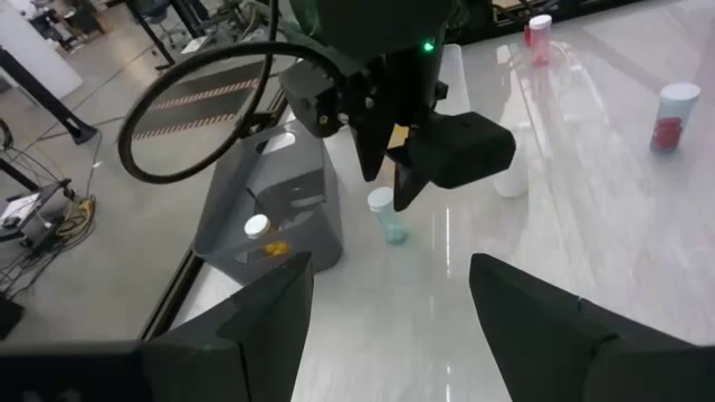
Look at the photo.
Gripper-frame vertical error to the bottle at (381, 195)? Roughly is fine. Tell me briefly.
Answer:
Shift 6 centimetres down.
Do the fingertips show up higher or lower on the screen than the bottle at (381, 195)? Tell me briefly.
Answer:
In the image, the fingertips appear lower than the bottle at (381, 195).
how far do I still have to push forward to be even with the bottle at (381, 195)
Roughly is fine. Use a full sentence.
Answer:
Moving straight along its axis, the tool tip reaches the level of the bottle at (381, 195) after 23 centimetres.
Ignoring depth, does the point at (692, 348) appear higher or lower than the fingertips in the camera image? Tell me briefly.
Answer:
In the camera image, the point at (692, 348) appears lower than the fingertips.
